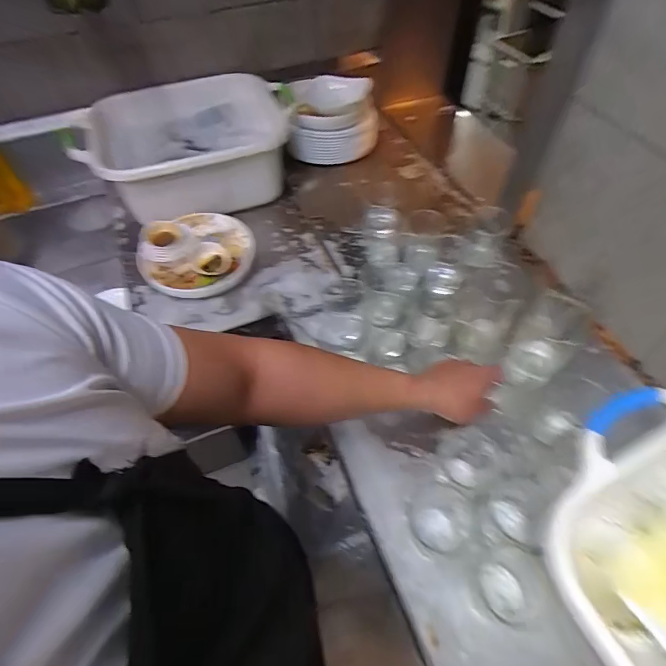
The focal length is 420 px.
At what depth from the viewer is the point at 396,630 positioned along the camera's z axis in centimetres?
126.2

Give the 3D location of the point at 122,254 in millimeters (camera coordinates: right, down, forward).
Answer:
(-463, -174, 933)

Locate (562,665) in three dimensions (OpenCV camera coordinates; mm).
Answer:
(262, 378, 482)

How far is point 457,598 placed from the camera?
1.717 feet

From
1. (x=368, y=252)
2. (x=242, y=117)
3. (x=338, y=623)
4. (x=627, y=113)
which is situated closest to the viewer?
(x=627, y=113)

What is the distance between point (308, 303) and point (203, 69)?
61.9 centimetres

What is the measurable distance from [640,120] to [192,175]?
769 mm

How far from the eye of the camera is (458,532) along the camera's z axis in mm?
544

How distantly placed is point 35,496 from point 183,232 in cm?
75.5

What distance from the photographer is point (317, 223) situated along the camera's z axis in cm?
94.6

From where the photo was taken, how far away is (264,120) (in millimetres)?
976

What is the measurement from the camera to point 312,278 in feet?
2.84

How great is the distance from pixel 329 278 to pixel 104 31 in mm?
662

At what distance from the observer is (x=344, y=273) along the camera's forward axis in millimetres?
861

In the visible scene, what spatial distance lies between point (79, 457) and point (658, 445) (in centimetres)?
52.7

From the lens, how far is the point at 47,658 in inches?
6.54

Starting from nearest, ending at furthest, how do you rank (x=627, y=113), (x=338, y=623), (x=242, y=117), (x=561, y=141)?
1. (x=627, y=113)
2. (x=561, y=141)
3. (x=242, y=117)
4. (x=338, y=623)

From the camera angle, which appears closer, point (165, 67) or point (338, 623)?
point (165, 67)

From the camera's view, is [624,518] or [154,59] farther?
[154,59]

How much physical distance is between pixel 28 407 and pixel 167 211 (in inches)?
32.95

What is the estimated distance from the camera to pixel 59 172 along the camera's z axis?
0.98 metres

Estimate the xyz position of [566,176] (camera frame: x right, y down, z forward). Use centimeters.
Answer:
(39.6, -26.5, 71.8)
